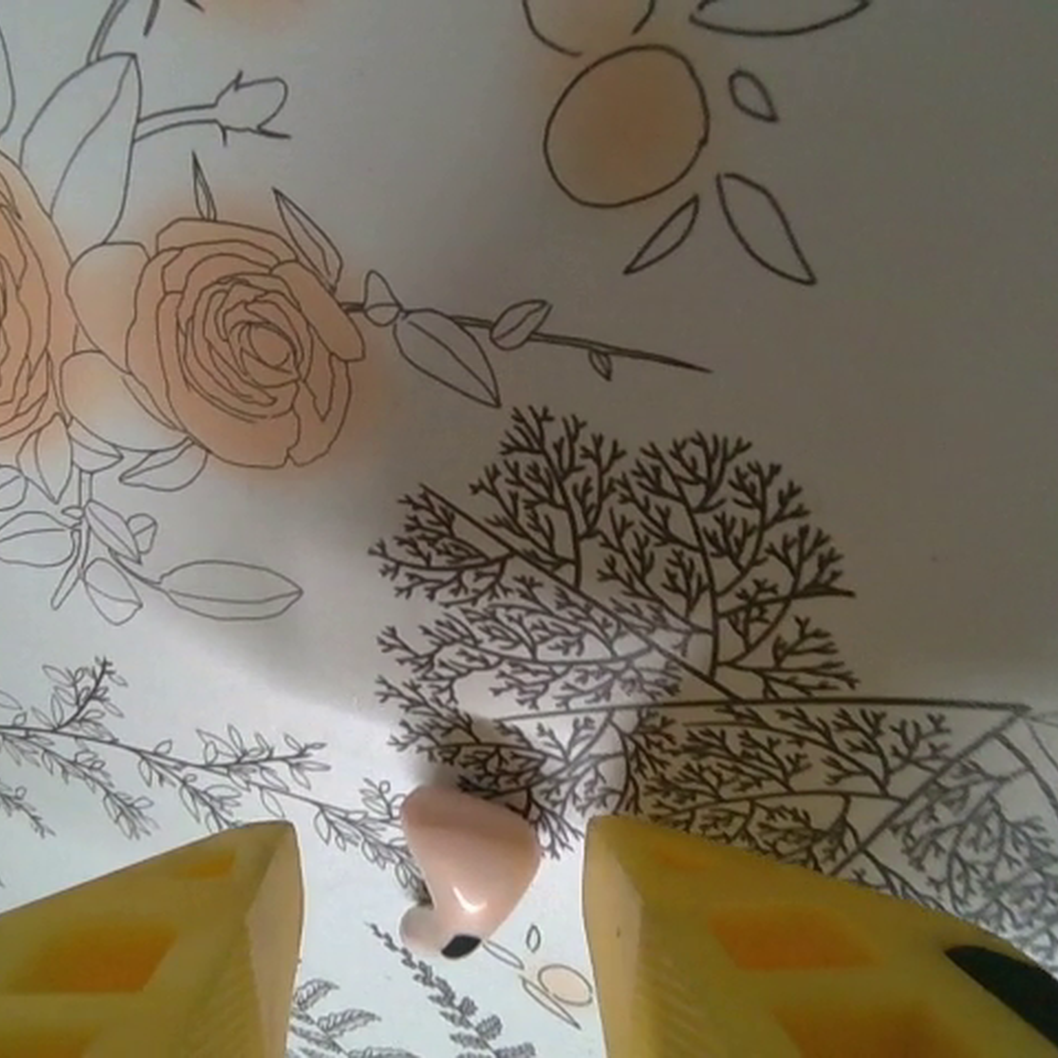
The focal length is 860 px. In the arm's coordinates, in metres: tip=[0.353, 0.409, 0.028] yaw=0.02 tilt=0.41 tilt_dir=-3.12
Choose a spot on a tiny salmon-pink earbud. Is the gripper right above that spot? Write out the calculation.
Tiny salmon-pink earbud: pixel (477, 849)
Where the gripper would land: (465, 813)
Offset right in the image ~ 0.002 m
Offset up in the image ~ -0.004 m
Image right, in the arm's axes = (cos(yaw), sin(yaw)) = (cos(0.02), sin(0.02)) = (1.000, 0.020)
Image up, in the arm's axes = (-sin(yaw), cos(yaw)) = (-0.020, 1.000)
Move = offset right * image right + offset up * image up = 0.002 * (1.000, 0.020) + (-0.004) * (-0.020, 1.000) = (0.002, -0.004) m
Goal = tip + move = (0.353, 0.409) + (0.002, -0.004) = (0.355, 0.405) m
Length of the move = sqrt(0.002**2 + (-0.004)**2) = 0.004 m
Lined up (within 0.02 m)? 0.004 < 0.02, so yes
